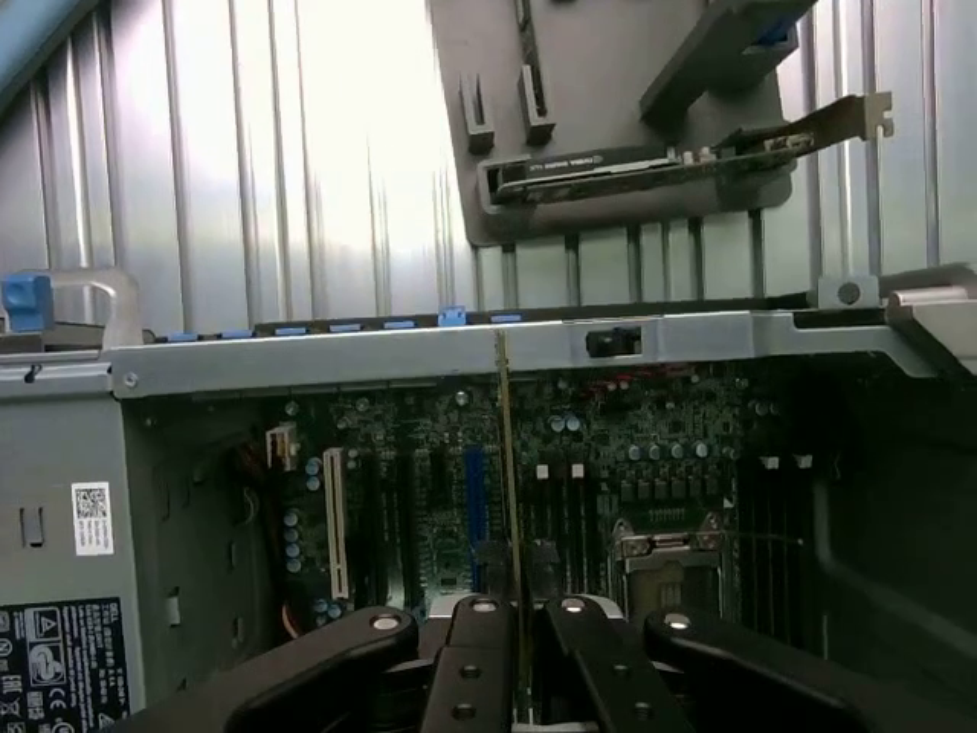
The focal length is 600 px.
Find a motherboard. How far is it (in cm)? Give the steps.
Position in the image: (391, 474)
Endpoints: (281, 503), (739, 488)
Apparent size = sqrt((739 - 281)^2 + (503 - 488)^2) = 458 px
Actual size ≈ 27.6 cm
Depth = focal length * actual size / apparent size = 600 * 27.6 / 458 = 36.2 cm
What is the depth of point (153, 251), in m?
0.362
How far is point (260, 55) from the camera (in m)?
0.365
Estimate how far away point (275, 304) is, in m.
0.366
